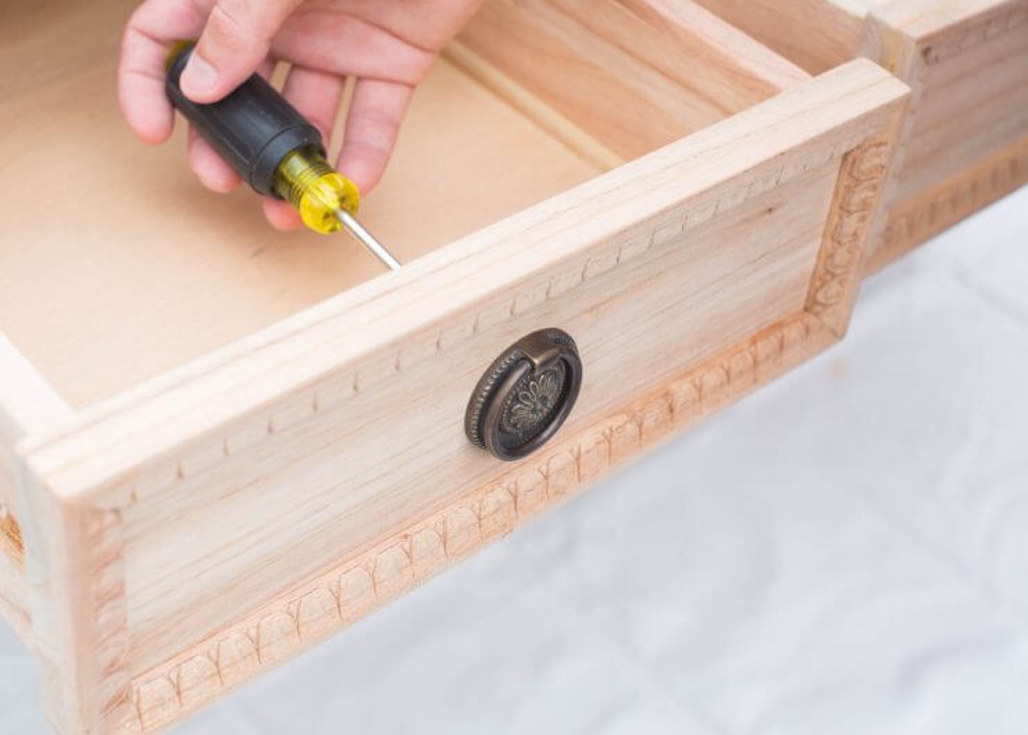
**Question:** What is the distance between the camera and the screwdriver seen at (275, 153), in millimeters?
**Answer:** 869 mm.

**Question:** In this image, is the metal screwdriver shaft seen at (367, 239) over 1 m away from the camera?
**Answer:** No.

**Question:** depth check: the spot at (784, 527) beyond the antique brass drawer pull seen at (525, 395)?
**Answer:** Yes.

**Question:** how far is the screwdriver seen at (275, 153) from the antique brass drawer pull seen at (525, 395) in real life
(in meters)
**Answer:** 0.138 m.

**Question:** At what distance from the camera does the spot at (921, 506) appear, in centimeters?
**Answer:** 97.4 cm.

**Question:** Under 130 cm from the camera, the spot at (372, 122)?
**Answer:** Yes.

